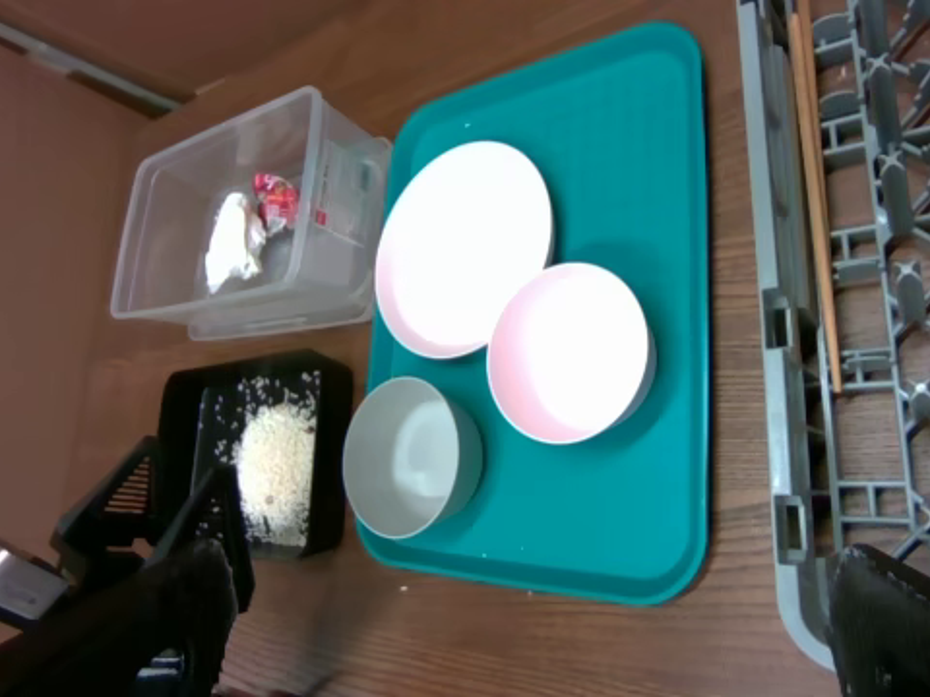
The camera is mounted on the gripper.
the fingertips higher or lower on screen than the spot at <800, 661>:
Higher.
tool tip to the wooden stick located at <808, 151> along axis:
315 millimetres.
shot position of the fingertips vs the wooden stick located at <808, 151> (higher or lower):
Lower.
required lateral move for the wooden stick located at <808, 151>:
Right.
